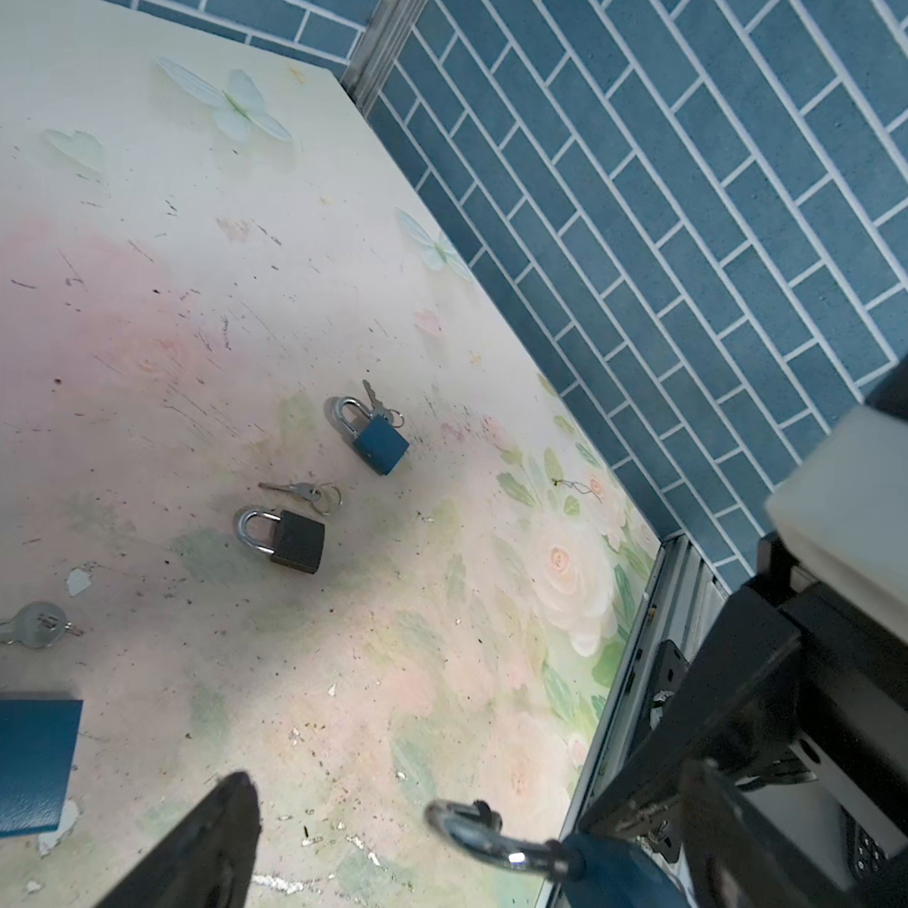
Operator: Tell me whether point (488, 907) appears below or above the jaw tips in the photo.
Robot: Below.
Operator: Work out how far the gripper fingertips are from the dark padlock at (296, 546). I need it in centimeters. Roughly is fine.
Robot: Roughly 24 centimeters.
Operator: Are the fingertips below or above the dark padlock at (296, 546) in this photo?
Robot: Below.
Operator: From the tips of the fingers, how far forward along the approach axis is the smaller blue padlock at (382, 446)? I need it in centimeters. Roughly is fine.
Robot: Roughly 31 centimeters.
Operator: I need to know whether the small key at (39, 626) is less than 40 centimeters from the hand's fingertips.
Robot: Yes.
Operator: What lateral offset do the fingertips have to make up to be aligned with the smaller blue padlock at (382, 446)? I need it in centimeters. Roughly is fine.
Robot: Left by 6 centimeters.
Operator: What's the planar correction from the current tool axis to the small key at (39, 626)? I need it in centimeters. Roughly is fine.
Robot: Left by 19 centimeters, down by 6 centimeters.
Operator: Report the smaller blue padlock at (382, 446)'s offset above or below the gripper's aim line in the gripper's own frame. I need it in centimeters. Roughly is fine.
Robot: Down by 6 centimeters.
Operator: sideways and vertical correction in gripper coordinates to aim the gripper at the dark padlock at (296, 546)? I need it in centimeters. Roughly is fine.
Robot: Left by 10 centimeters, down by 8 centimeters.
